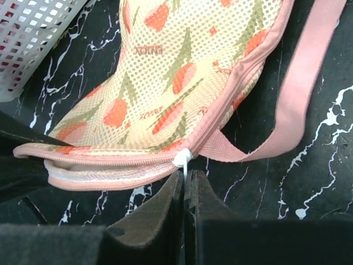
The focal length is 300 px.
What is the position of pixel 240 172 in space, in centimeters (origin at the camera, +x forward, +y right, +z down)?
(23.0, 5.0, 3.1)

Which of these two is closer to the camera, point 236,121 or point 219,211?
point 219,211

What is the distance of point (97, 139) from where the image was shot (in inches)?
9.36

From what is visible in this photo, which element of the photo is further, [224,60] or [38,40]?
[38,40]

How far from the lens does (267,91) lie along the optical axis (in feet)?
0.748

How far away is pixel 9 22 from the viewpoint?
32.8 cm

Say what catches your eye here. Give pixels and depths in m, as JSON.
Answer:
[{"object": "bag", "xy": [186, 56], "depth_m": 0.229}]

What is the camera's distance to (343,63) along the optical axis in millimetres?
199

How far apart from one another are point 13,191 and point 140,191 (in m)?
0.107

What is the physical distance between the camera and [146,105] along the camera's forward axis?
0.232 m

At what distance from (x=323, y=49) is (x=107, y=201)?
24.0 centimetres

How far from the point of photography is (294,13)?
0.226 metres

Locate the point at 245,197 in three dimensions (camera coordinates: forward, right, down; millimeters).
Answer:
(224, 53, 50)

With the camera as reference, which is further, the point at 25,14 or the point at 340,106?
the point at 25,14

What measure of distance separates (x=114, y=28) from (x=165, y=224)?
30.6cm

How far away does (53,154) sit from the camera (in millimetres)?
181

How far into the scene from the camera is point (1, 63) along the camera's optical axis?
366mm

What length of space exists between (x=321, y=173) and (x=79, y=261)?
7.79 inches
